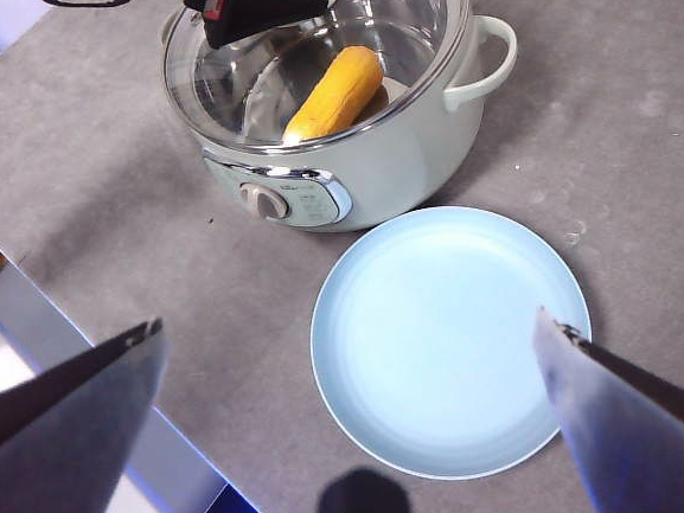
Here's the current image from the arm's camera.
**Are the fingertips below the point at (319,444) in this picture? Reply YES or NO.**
NO.

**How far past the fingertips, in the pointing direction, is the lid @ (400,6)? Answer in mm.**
400mm.

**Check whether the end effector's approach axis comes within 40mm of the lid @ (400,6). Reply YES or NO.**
NO.

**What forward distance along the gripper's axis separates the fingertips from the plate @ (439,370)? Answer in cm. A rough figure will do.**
21cm.

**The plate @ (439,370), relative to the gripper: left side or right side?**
Right.

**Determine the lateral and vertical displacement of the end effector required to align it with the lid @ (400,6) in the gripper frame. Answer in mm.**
40mm to the right; 85mm up.

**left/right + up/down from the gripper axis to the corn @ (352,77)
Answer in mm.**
2mm to the left; 30mm up.

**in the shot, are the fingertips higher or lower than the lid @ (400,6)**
Lower.

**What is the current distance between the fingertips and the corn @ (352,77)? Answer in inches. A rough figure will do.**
13in.

